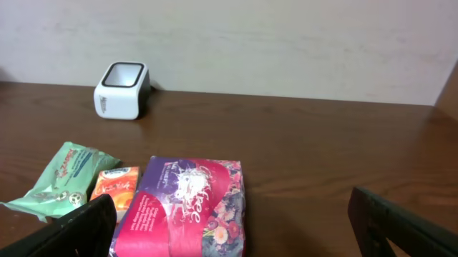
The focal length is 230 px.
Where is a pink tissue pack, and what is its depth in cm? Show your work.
Pixel: (185, 210)
Edge pixels: (129, 206), (245, 206)
Apparent size = 245 - 129 = 116 px
Actual size ≈ 11.4 cm
Depth = focal length * actual size / apparent size = 230 * 11.4 / 116 = 22.6 cm
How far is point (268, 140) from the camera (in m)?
0.436
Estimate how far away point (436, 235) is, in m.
0.058
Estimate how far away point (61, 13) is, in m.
0.504
